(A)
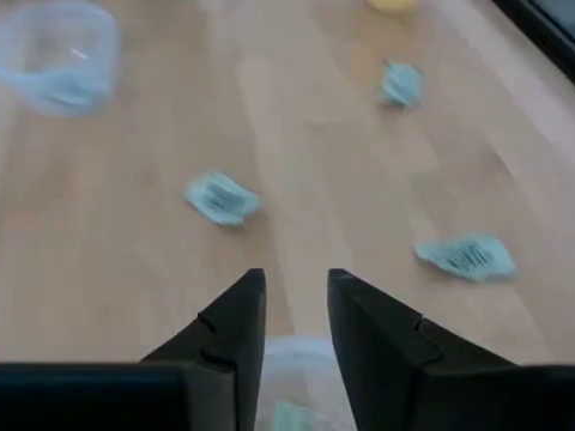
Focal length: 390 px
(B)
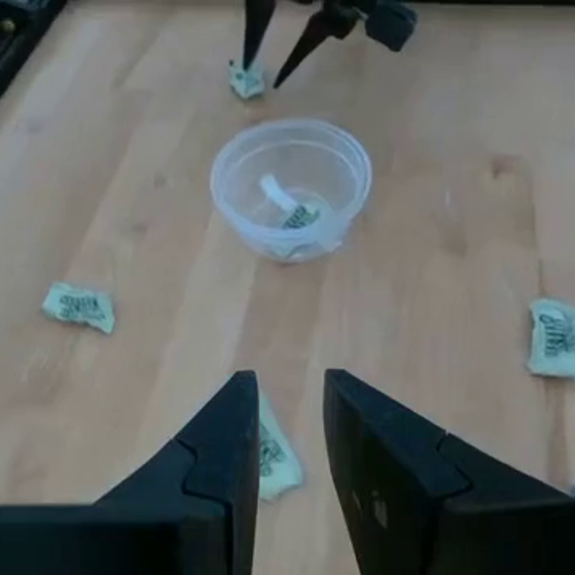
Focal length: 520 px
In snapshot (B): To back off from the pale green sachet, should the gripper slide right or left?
Right.
